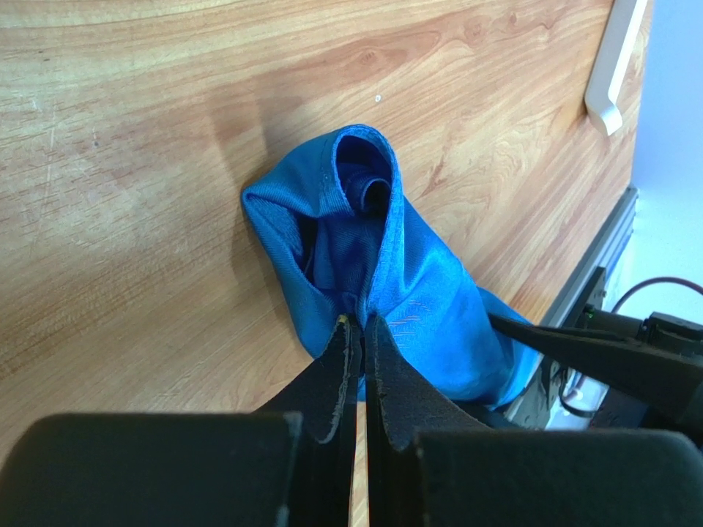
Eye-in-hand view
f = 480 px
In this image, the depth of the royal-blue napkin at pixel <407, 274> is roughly 162 mm.
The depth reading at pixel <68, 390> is 117 mm.
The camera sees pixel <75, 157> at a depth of 107 mm.
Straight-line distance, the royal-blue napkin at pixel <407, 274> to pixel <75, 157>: 101 mm.
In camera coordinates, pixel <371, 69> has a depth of 179 mm.
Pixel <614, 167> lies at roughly 550 mm from the camera.
